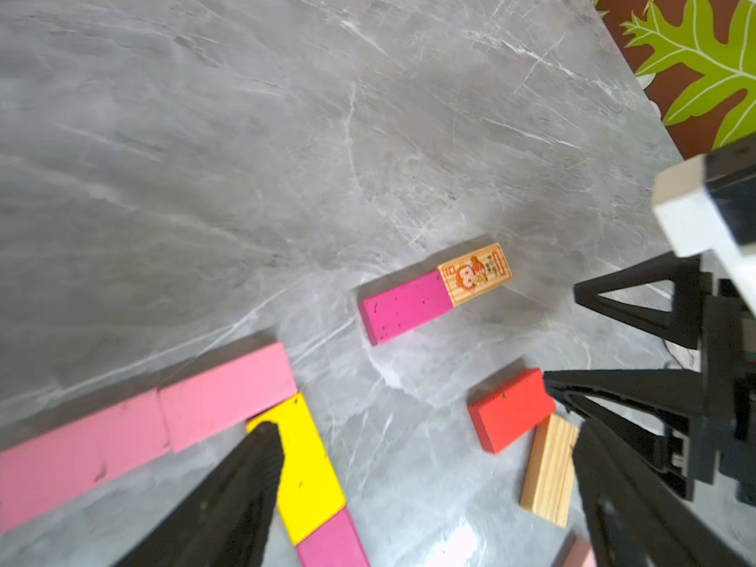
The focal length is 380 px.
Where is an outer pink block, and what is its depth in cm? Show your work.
Position in the image: (225, 395)
Endpoints: (215, 368), (238, 423)
Span in the image = sqrt((238 - 215)**2 + (423 - 368)**2) = 60 px
True span ~ 2.9 cm
Depth = focal length * true span / span in the image = 380 * 2.9 / 60 = 18.4 cm
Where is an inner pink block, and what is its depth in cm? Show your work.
Position in the image: (54, 468)
Endpoints: (60, 427), (90, 489)
Span in the image = sqrt((90 - 60)**2 + (489 - 427)**2) = 69 px
True span ~ 2.9 cm
Depth = focal length * true span / span in the image = 380 * 2.9 / 69 = 16.0 cm
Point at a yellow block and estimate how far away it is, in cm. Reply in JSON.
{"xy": [312, 493], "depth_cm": 19.7}
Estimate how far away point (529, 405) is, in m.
0.27
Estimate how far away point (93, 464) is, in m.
0.17
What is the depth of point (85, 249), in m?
0.20
